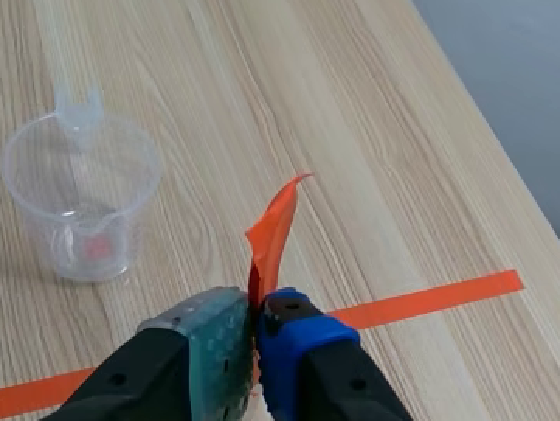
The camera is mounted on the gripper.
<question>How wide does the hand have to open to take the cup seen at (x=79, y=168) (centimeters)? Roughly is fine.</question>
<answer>Looks like 10 cm.</answer>
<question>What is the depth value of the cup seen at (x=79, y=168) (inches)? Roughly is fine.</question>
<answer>I'd estimate 19 in.</answer>
